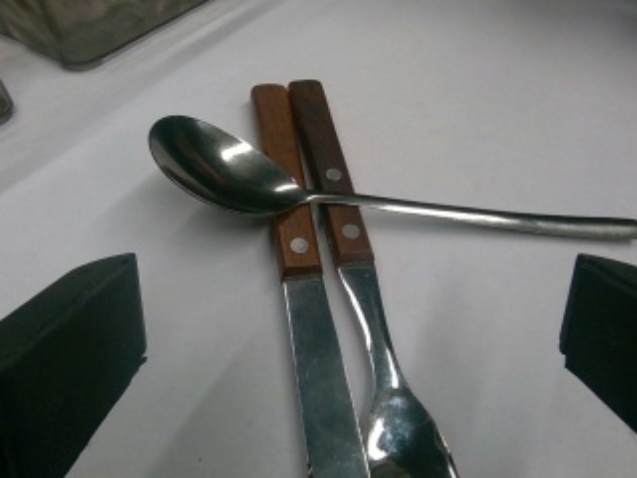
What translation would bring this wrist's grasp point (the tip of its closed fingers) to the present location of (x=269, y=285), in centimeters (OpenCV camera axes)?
(-2.4, 0.8, 2.8)

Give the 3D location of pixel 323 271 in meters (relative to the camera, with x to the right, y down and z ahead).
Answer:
(0.002, 0.011, 0.144)

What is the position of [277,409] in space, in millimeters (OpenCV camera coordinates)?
(-11, 47, 118)

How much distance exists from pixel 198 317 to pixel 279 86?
0.110m

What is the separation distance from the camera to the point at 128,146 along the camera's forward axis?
6.79 inches

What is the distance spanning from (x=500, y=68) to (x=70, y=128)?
0.726 ft

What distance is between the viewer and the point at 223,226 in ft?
0.504

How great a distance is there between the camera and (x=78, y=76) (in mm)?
196

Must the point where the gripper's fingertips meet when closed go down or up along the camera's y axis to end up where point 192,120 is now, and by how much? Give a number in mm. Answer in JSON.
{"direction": "up", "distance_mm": 46}

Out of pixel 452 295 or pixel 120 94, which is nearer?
pixel 452 295

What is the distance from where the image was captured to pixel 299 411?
0.118 meters

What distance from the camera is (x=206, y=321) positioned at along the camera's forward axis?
0.131m

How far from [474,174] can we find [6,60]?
21.9cm

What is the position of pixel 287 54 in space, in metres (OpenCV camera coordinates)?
(-0.016, -0.097, 0.227)

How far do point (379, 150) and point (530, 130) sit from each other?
8.1cm

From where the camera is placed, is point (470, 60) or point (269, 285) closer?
point (269, 285)

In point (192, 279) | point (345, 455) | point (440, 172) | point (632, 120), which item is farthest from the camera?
point (632, 120)

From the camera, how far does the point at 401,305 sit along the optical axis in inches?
5.60

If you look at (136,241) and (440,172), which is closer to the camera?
(136,241)

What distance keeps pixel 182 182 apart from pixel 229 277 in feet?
0.115

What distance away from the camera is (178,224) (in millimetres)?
152

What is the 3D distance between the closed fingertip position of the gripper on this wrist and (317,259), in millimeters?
25

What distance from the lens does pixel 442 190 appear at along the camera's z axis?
0.178 m

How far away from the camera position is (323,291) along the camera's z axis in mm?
134

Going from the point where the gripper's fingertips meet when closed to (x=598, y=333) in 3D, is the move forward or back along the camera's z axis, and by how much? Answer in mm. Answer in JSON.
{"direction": "back", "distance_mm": 38}

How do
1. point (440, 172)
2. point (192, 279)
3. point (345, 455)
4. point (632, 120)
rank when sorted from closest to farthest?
point (345, 455)
point (192, 279)
point (440, 172)
point (632, 120)
